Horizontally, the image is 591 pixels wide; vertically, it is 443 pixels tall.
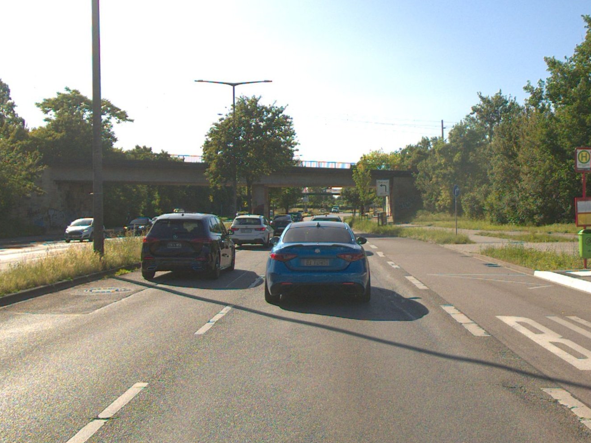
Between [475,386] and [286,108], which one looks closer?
[475,386]

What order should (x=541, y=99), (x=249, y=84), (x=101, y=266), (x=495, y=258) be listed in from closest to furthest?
1. (x=101, y=266)
2. (x=495, y=258)
3. (x=541, y=99)
4. (x=249, y=84)

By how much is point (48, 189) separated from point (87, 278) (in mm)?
49077

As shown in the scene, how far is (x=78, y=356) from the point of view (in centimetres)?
822

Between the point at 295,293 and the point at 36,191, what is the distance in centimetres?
5532

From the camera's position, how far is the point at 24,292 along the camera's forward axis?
45.2 ft

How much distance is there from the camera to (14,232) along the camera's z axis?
185 ft

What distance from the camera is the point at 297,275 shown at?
39.0 feet

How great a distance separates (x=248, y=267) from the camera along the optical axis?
22.2 meters

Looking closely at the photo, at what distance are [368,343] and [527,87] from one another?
36245 mm

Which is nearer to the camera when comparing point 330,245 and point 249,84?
point 330,245

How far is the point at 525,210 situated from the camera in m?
46.6

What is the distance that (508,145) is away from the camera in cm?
5082

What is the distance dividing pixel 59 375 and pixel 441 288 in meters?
9.92

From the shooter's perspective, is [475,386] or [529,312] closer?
[475,386]

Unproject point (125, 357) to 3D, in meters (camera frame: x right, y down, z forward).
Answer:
(-1.87, 1.43, 8.21)

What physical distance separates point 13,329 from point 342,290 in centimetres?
486

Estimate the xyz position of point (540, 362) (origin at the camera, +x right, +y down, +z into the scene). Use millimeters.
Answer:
(2666, 1462, 7732)

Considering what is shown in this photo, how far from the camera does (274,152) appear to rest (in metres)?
60.7

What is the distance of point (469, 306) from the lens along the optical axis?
1259 cm

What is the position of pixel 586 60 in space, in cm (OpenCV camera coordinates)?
(1680, -885, 4056)

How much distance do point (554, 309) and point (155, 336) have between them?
6.70 metres

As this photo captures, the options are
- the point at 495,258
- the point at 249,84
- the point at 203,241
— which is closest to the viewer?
the point at 203,241
